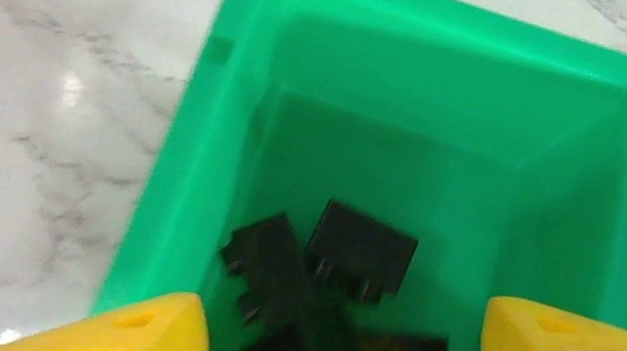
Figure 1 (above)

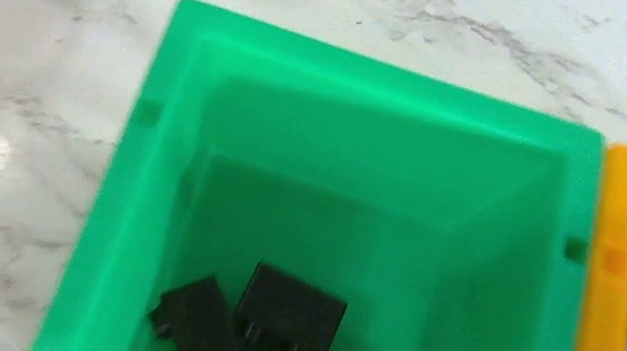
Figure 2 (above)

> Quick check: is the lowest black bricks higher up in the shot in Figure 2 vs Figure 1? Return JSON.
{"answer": "no"}
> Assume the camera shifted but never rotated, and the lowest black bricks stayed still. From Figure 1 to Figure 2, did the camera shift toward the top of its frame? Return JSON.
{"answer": "yes"}
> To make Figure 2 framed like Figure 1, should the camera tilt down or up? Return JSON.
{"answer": "down"}
